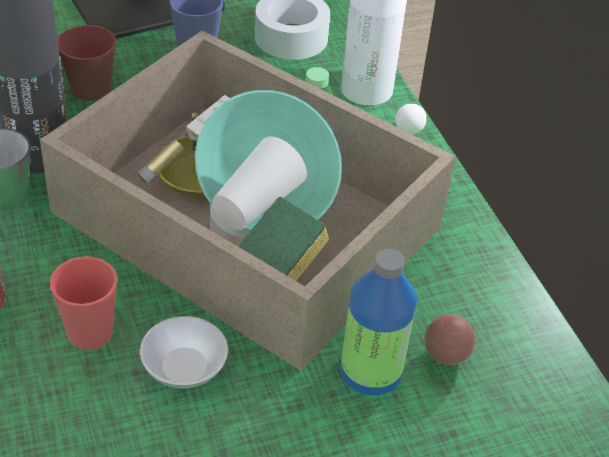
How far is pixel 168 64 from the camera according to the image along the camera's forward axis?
1.41m

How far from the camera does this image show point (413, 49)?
2925mm

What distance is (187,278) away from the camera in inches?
49.28

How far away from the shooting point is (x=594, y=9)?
1.59m

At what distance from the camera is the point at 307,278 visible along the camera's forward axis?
131.0 cm

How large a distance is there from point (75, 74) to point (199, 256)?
425 millimetres

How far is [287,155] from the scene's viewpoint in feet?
4.10

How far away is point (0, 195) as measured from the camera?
133.9 centimetres

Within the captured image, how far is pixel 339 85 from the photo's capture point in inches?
62.65

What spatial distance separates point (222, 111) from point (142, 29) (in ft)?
1.37

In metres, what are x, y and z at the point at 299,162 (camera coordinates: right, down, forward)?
(-0.005, -0.076, 1.258)

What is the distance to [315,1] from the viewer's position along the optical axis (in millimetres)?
1657

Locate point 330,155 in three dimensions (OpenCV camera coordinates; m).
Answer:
(0.032, -0.089, 1.327)

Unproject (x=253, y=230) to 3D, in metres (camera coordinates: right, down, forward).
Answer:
(-0.059, 0.002, 1.235)

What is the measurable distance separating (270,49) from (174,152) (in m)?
0.33
